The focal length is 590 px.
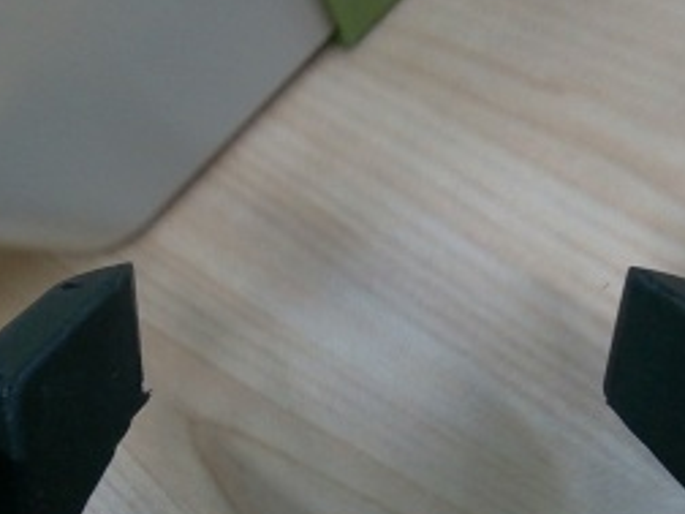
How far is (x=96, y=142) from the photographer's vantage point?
11.1 cm

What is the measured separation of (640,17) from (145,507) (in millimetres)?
189

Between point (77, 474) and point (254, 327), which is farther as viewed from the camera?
point (254, 327)

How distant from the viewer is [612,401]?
0.361ft

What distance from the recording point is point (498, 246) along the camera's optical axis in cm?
13.9

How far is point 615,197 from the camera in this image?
146mm

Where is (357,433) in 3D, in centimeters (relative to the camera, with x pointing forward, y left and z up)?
(11.5, -0.3, -3.5)

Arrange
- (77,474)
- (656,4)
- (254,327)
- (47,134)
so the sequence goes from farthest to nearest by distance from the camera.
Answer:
(656,4), (254,327), (47,134), (77,474)

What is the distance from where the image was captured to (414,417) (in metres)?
0.117

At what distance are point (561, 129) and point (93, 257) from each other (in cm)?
12.3

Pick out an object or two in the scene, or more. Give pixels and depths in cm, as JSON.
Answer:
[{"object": "box wall", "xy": [12, 80], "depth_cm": 9.0}]

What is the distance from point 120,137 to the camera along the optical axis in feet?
0.383

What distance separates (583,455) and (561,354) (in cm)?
2.1

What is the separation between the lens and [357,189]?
14.8 cm

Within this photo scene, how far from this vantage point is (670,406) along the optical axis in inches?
3.29

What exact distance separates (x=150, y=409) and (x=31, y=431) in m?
0.058

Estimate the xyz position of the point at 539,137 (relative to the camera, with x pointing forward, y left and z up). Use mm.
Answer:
(157, -51, 31)

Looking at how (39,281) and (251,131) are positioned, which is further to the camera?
(251,131)
